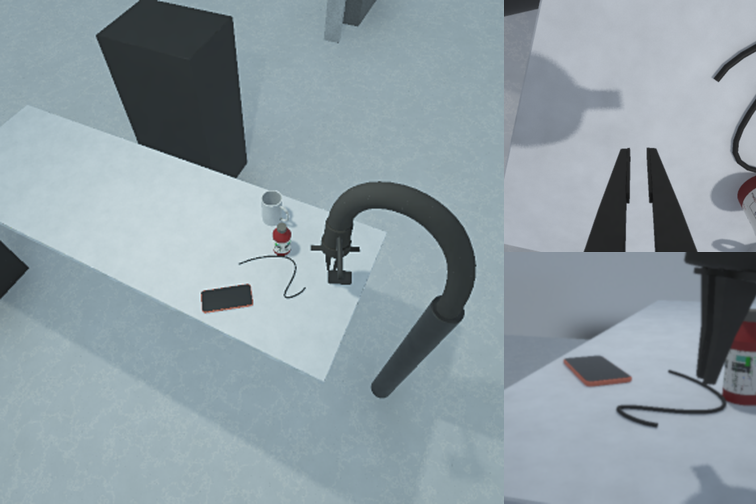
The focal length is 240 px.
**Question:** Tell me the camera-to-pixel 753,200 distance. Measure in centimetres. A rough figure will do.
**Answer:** 25 centimetres.

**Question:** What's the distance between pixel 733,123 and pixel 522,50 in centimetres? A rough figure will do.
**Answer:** My estimate is 105 centimetres.

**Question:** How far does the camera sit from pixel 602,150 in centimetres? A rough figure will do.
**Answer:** It's about 25 centimetres away.

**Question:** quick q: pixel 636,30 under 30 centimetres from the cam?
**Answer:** yes

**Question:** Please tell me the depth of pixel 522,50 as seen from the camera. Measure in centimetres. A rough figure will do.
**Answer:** Close to 106 centimetres.

